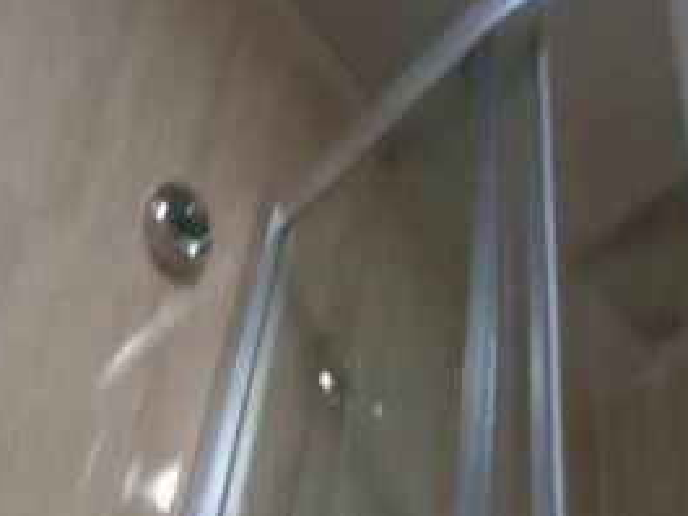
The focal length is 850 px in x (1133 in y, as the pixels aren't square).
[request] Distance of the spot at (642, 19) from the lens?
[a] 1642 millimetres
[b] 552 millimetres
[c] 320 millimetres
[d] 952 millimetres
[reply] [d]
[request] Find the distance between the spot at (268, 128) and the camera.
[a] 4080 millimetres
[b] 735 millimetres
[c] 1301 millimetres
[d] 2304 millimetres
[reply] [c]
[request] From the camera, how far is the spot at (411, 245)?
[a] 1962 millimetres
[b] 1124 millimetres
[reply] [b]
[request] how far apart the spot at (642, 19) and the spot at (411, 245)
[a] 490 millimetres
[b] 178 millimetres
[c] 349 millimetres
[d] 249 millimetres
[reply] [c]
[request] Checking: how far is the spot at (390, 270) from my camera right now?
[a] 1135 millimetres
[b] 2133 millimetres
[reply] [a]
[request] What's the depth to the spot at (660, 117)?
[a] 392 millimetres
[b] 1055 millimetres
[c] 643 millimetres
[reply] [b]
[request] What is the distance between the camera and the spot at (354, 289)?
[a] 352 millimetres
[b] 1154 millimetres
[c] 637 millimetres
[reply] [b]
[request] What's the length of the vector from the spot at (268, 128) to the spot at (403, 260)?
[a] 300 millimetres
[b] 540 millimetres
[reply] [a]
